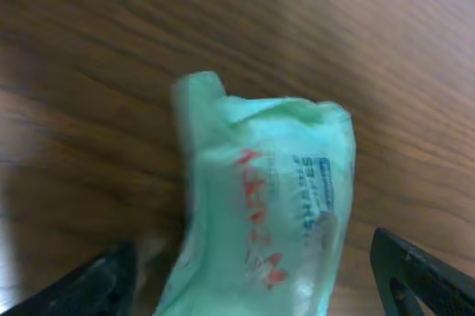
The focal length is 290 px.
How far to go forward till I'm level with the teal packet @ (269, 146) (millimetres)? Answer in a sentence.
Moving straight along its axis, the tool tip reaches the level of the teal packet @ (269, 146) after 11mm.

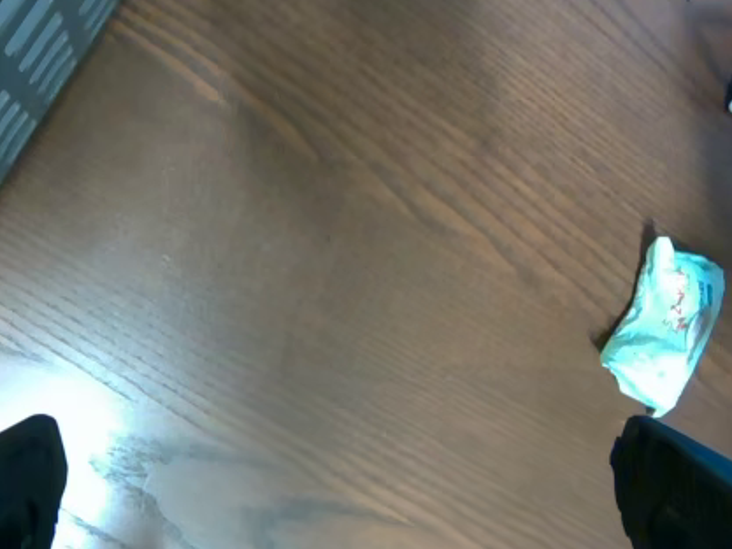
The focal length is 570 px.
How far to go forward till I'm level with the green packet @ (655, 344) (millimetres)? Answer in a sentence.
Moving straight along its axis, the tool tip reaches the level of the green packet @ (655, 344) after 277mm.

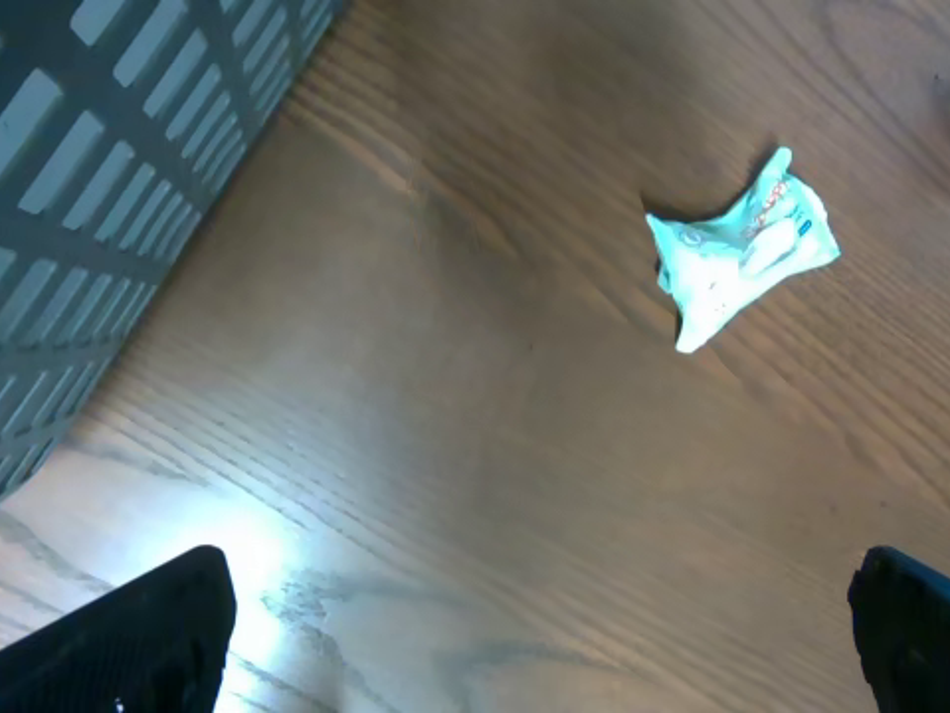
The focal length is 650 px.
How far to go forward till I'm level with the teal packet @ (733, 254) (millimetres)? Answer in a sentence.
Moving straight along its axis, the tool tip reaches the level of the teal packet @ (733, 254) after 280mm.

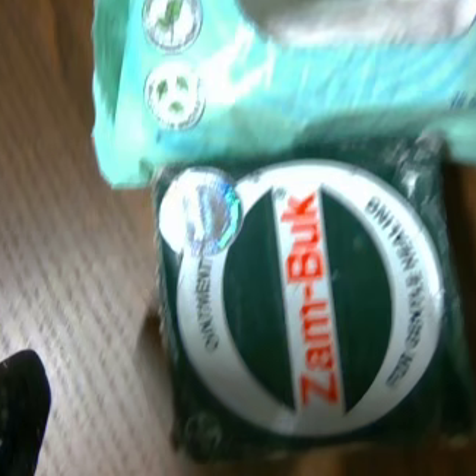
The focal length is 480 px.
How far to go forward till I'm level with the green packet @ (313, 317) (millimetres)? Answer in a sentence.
Moving straight along its axis, the tool tip reaches the level of the green packet @ (313, 317) after 9mm.

